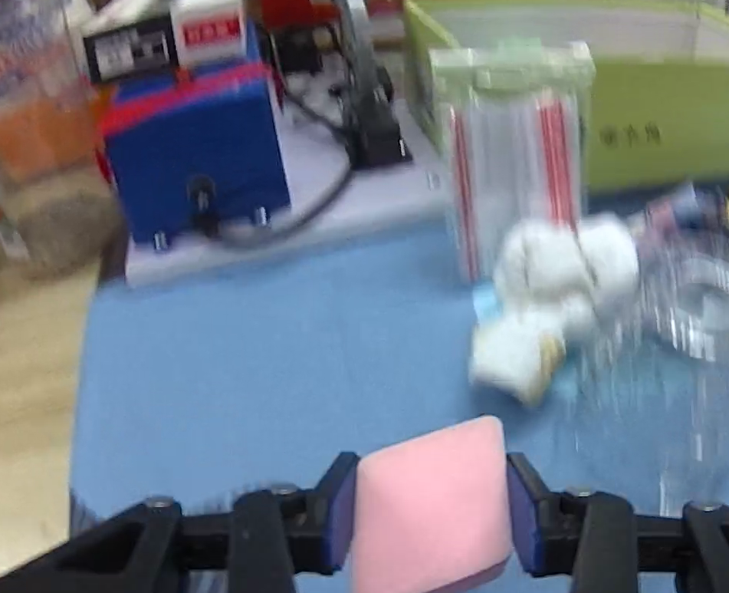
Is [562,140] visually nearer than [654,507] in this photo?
No

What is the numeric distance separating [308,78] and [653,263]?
1.237 feet

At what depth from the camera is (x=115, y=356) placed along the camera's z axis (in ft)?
0.945

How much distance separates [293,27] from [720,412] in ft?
1.728

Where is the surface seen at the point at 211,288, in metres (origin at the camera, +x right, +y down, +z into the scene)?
(-0.087, -0.005, 0.319)

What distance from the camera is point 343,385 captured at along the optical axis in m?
0.261

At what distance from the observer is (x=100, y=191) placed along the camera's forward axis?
35.6 centimetres

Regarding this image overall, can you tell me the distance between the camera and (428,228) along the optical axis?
0.340 metres

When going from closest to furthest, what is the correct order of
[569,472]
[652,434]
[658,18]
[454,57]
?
[652,434] → [569,472] → [454,57] → [658,18]

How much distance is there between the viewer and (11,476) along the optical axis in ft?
0.798

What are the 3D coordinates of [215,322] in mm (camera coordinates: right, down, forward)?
(-80, 13, 298)

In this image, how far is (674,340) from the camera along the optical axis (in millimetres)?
174

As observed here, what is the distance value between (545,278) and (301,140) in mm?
231

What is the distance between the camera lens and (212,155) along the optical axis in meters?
0.305

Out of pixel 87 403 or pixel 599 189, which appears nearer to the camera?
pixel 87 403

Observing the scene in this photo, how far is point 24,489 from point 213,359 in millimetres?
122

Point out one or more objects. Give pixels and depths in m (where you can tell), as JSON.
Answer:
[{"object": "pink sponge", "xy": [430, 519]}, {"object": "blue table", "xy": [280, 353], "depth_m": 0.279}]

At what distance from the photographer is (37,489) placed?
23.7cm
